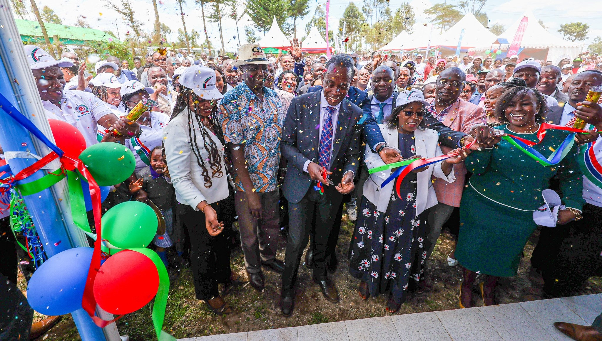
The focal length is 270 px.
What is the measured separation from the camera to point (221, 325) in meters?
2.51

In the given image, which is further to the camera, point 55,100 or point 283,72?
point 283,72

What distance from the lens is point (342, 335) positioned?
7.59 ft

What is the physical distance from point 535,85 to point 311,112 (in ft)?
12.0

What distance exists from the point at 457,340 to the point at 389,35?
50724 millimetres

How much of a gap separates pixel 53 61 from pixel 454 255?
4402mm

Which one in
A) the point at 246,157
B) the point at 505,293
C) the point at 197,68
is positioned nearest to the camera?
the point at 197,68

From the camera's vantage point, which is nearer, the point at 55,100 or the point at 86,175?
the point at 86,175

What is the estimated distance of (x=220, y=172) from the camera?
2285mm

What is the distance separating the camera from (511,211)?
242cm

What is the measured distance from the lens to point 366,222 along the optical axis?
2604 mm

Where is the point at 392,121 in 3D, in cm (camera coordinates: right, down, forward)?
(86, -46, 251)

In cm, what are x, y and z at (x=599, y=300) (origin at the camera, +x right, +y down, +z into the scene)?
(308, 135, 275)

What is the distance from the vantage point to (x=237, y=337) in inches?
90.2

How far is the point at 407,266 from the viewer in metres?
2.49

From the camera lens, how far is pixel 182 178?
81.0 inches

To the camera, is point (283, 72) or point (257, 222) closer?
point (257, 222)

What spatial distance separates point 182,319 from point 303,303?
118 cm

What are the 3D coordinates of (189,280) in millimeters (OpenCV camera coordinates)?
(-1278, 1255, 3045)

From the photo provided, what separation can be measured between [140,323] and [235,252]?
4.22 ft

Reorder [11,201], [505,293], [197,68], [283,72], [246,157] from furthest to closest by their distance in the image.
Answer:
[283,72] > [505,293] > [246,157] > [197,68] > [11,201]

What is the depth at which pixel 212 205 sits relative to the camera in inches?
92.6

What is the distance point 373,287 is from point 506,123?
198 centimetres
